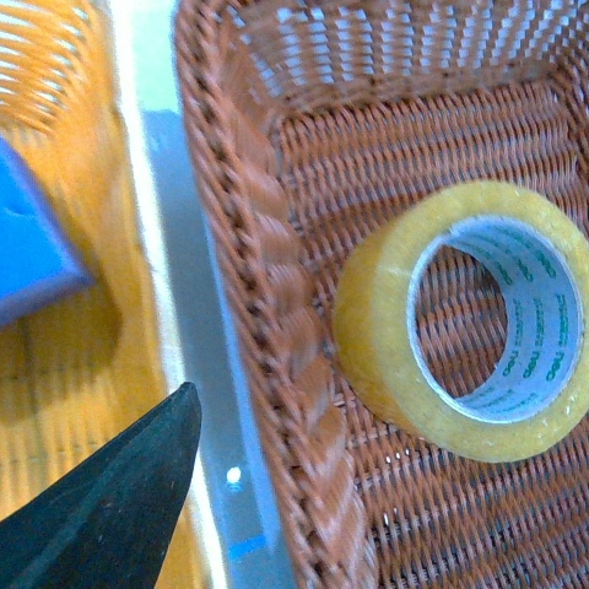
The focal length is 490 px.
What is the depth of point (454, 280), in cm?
24.6
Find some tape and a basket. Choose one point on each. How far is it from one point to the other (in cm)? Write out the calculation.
Tape: pixel (381, 327), depth ≈ 17.8 cm
Basket: pixel (261, 184), depth ≈ 19.5 cm
Offset in the image plane ≈ 7.3 cm
Depth offset = 19.5 - 17.8 = 1.7 cm
Total distance = √(offset in the image plane² + depth offset²) = √(7.3² + 1.7²) = 7.5 cm
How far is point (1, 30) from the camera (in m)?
0.18
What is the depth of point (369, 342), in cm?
18.2
